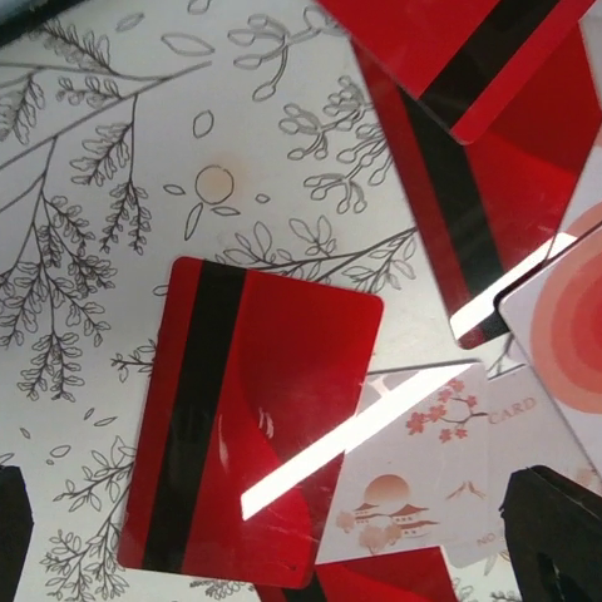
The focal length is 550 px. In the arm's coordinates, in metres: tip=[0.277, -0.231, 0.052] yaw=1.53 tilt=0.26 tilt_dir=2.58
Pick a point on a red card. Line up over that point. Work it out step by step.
Red card: pixel (266, 337)
Going straight down, the gripper lands at: (246, 397)
Error right in the image ≈ 0.005 m
Error up in the image ≈ 0.015 m
Image right, in the arm's axes = (cos(yaw), sin(yaw)) = (cos(1.53), sin(1.53)) = (0.041, 0.999)
Image up, in the arm's axes = (-sin(yaw), cos(yaw)) = (-0.999, 0.041)
Move = error right · image right + error up · image up = 0.005 · (0.041, 0.999) + 0.015 · (-0.999, 0.041) = (-0.015, 0.006) m
Target = tip + move = (0.277, -0.231) + (-0.015, 0.006) = (0.262, -0.225) m
Length of the move = √((-0.015)² + 0.006²) = 0.016 m
Lined up to begin with (within 0.02 m)? 0.016 < 0.02, so yes
